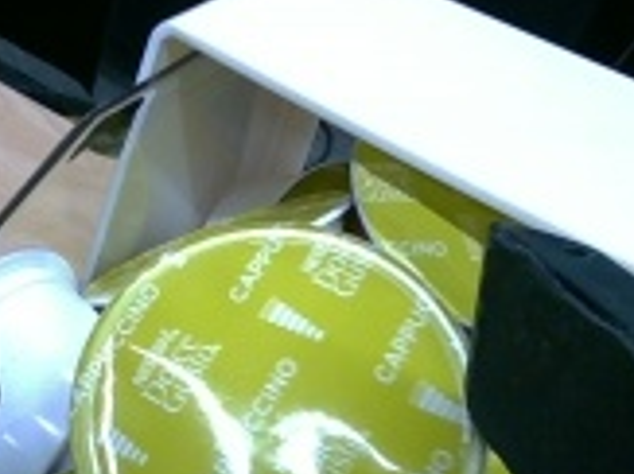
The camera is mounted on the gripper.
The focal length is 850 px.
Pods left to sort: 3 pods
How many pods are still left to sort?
3 pods

How far back from the lens is point column 511, row 336 (meters)?
~0.09m

From the camera, how far is the white box at pixel column 585, row 153 (meters)?
~0.16m

I'd like to know the distance between point column 122, row 254 and the white box at pixel column 585, row 153. Measure in meters.
~0.09m

Length of the straight line joining point column 511, row 398 and point column 211, row 406 (meters)?
~0.04m

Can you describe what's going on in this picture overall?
A white, open-sided container holds several round pods with shiny yellow-green lids, and the nearest one fills much of the foreground. A white rounded object sits at the left edge, and a dark object juts in from the right. Part of a light wood-toned surface shows at the left, with dark areas behind.

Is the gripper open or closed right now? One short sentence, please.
I can't tell for sure, because the gripper's jaws aren't clearly visible in this view.

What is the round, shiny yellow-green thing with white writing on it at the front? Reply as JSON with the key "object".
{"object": "cappuccino coffee capsule"}

